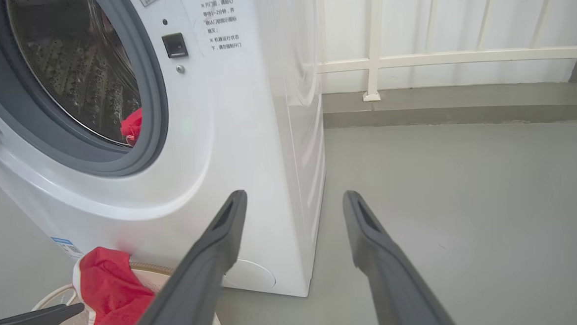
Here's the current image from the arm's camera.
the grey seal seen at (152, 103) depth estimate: 28.8 cm.
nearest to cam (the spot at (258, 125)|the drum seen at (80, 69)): The spot at (258, 125).
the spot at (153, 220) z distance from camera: 38.9 cm.
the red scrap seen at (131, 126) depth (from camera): 36.3 cm.
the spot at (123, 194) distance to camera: 39.9 cm.
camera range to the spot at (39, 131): 37.5 cm.
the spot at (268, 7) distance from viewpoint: 22.4 cm.
